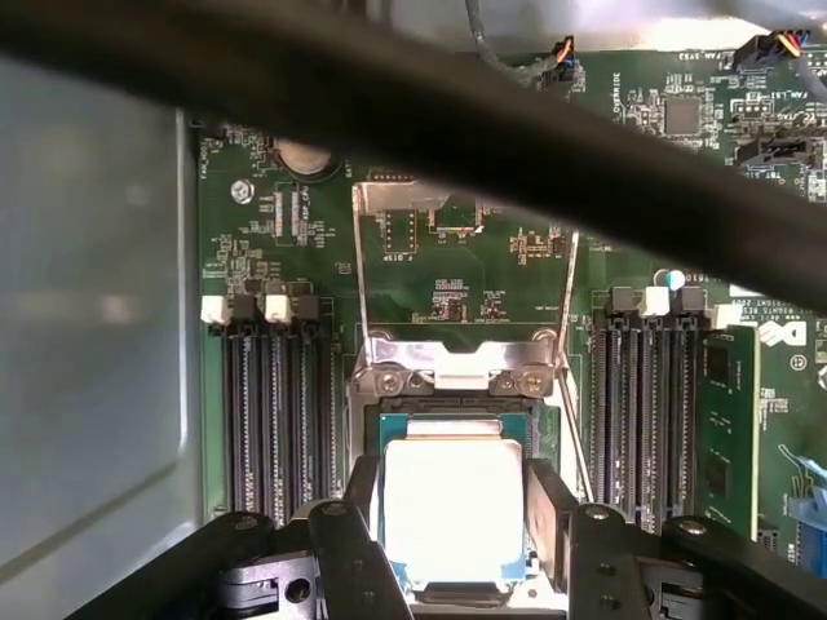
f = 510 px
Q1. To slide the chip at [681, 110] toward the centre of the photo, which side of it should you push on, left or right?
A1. right

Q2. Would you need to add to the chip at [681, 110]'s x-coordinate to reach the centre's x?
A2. no

